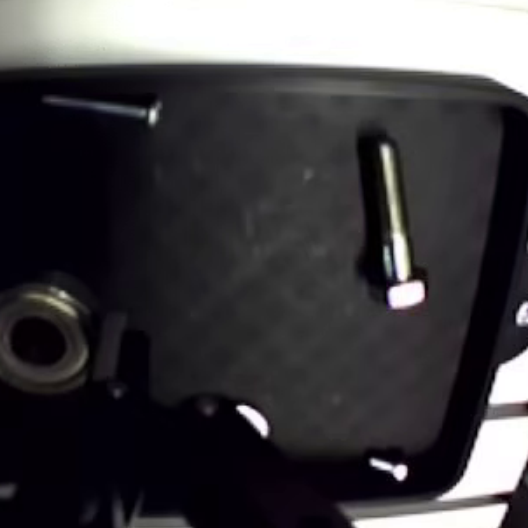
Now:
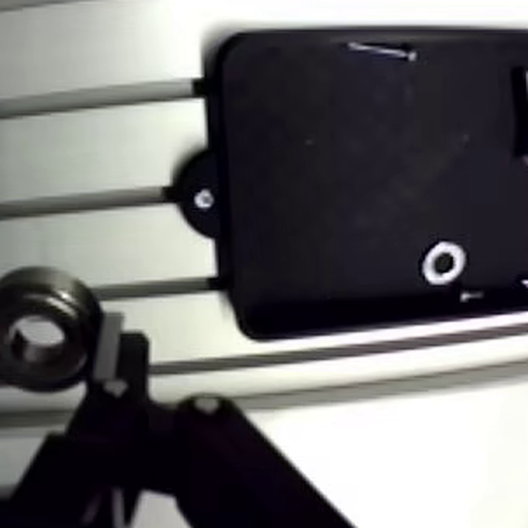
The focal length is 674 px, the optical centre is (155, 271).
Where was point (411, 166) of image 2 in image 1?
[169, 293]
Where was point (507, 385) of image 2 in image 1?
out of view
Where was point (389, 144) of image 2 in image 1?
[126, 256]
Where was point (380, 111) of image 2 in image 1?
[108, 204]
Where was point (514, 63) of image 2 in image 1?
[368, 125]
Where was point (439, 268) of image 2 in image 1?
hidden
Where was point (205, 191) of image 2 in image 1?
out of view
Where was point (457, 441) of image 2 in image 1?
out of view
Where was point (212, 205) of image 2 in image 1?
out of view
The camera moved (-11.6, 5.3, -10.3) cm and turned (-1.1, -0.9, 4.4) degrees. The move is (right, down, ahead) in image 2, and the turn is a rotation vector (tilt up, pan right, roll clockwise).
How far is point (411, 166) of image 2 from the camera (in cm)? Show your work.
Match in image 1: (169, 293)
Lens distortion: too large to triangulate
Depth by eye ≈ 30.6 cm
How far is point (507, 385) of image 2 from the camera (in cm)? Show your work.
Match in image 1: out of view, so can't triangulate
Depth by eye ≈ 36.1 cm
